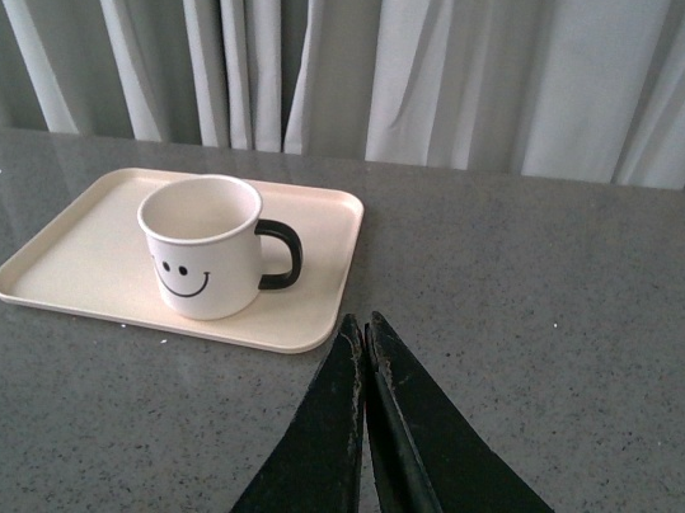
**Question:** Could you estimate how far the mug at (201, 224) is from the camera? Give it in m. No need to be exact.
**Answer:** 0.45 m

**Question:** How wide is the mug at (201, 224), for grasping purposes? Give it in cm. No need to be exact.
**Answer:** 10 cm

